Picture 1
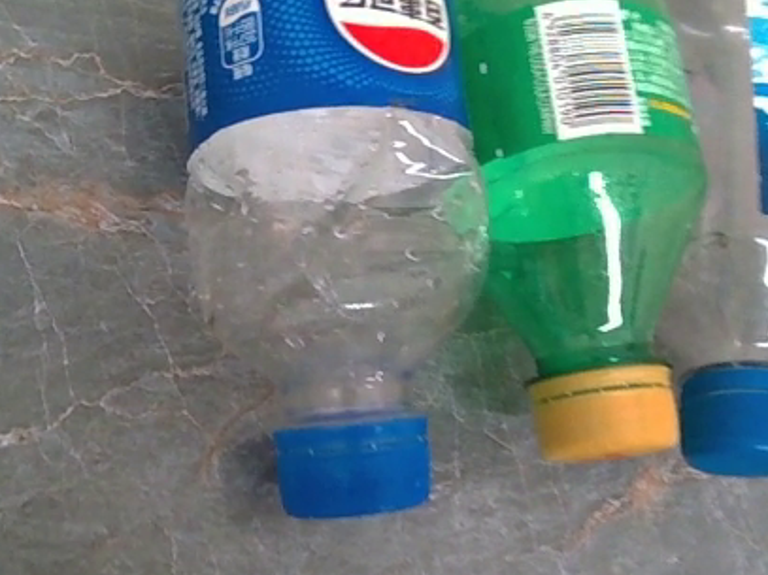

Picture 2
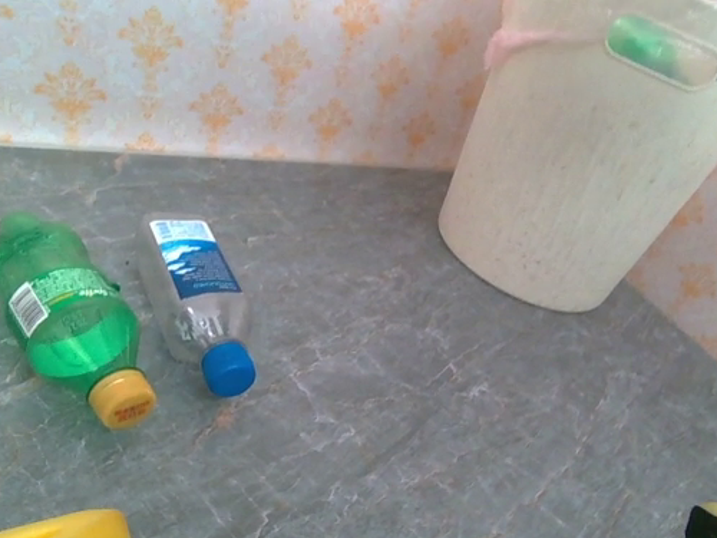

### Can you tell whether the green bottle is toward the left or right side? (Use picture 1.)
right

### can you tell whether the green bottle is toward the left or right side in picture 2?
left

